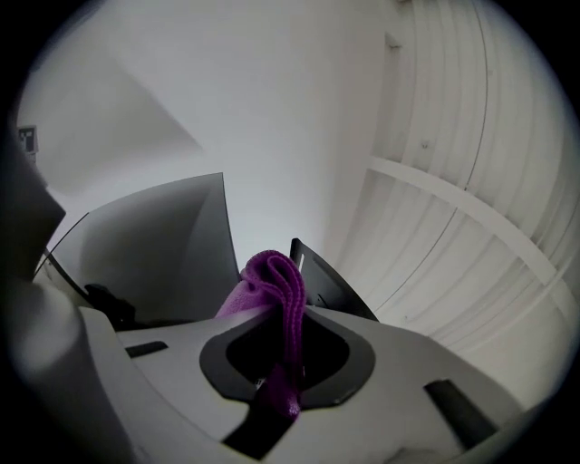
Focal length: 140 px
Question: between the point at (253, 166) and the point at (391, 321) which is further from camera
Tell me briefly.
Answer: Farther: the point at (391, 321)

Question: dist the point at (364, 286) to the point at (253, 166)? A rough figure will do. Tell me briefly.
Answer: Roughly 1751 millimeters.

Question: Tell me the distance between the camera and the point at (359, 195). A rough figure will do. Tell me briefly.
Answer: Estimated at 1174 millimeters.

